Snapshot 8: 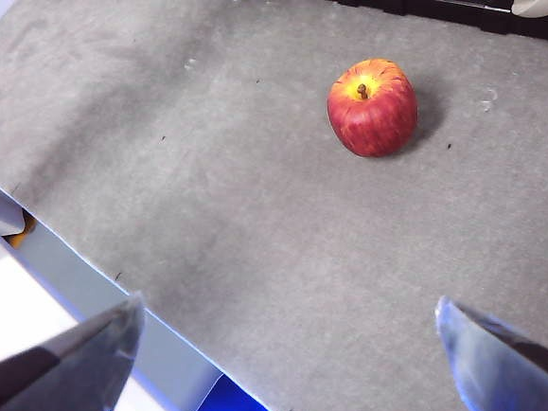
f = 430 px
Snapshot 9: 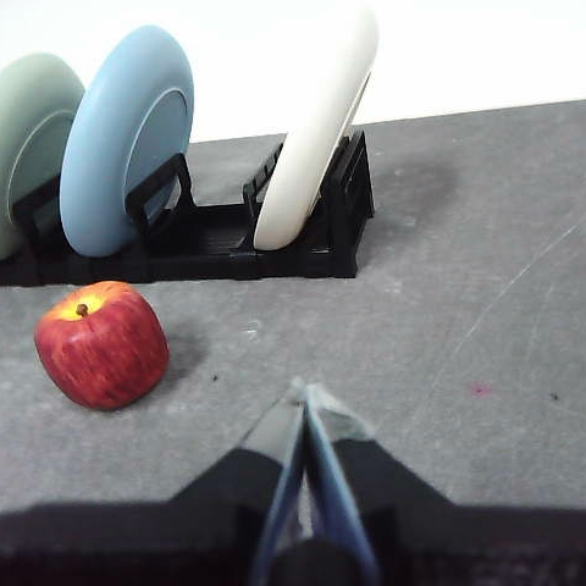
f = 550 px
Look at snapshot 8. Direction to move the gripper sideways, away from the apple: left.
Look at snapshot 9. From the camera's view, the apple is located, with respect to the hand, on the left.
